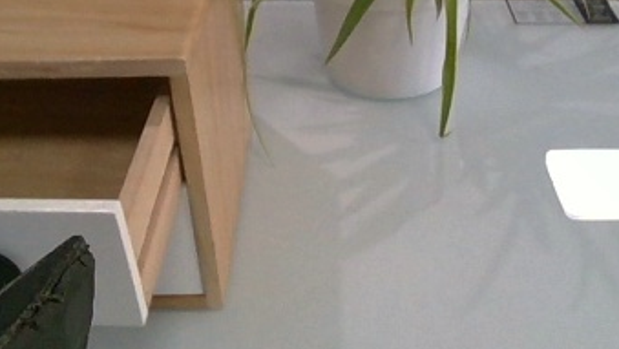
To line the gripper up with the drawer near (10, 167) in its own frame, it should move 214 mm to the left and 194 mm down.
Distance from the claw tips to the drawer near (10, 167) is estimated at 419 mm.
